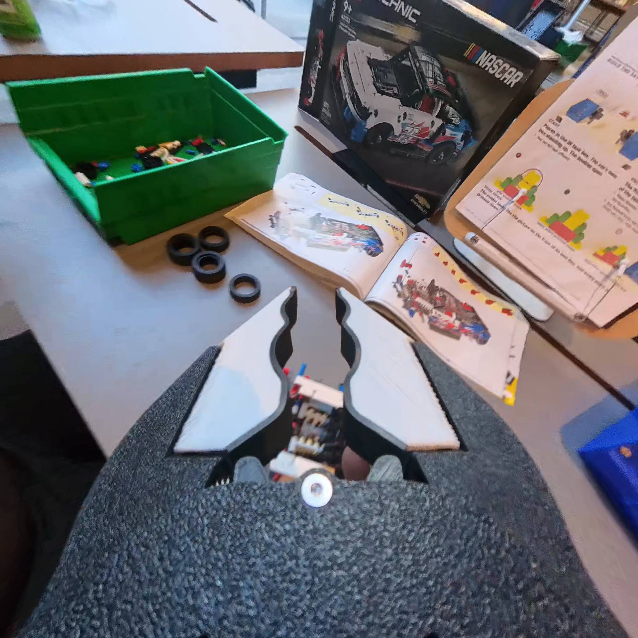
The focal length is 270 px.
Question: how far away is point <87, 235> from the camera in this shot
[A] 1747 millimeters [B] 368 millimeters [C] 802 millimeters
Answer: B

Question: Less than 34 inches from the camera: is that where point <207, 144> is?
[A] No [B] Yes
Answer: B

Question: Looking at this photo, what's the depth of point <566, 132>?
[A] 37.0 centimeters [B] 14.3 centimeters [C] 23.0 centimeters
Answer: A

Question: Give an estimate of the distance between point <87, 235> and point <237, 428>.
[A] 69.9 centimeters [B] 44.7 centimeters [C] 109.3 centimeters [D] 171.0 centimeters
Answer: B

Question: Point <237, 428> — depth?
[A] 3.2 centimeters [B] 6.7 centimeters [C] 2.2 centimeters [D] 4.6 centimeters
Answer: B

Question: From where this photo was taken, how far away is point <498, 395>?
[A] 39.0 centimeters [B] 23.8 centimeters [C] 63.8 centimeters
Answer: A

